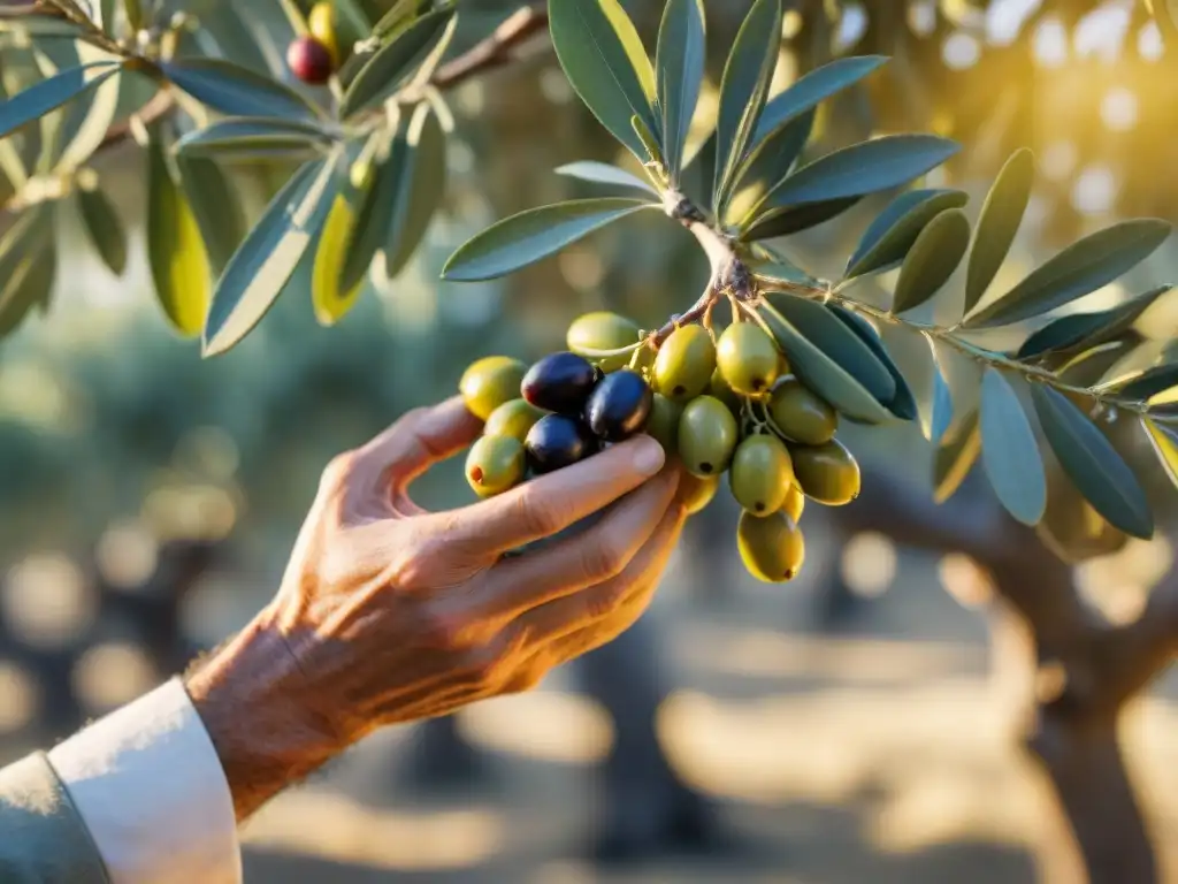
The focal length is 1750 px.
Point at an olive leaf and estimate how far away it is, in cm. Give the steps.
Location: (534, 235)
Edges: (442, 271), (656, 204)
Size in the image = √((656 − 442)² + (271 − 204)²) = 224 px
Real size ≈ 7.1 cm
Depth = focal length × real size ÷ size in the image = 1750 × 7.1 ÷ 224 = 55.5 cm
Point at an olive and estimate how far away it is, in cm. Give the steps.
Location: (762, 474)
Edges: (759, 513), (763, 434)
Size in the image = √((763 − 759)² + (513 − 434)²) = 79 px
Real size ≈ 2.5 cm
Depth = focal length × real size ÷ size in the image = 1750 × 2.5 ÷ 79 = 55.4 cm
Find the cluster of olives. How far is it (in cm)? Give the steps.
Location: (683, 414)
Edges: (464, 376), (856, 464)
Size in the image = √((856 − 464)² + (464 − 376)²) = 402 px
Real size ≈ 12.7 cm
Depth = focal length × real size ÷ size in the image = 1750 × 12.7 ÷ 402 = 55.3 cm
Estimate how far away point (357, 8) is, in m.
0.634
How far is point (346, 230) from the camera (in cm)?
64.5
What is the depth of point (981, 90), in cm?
81.5
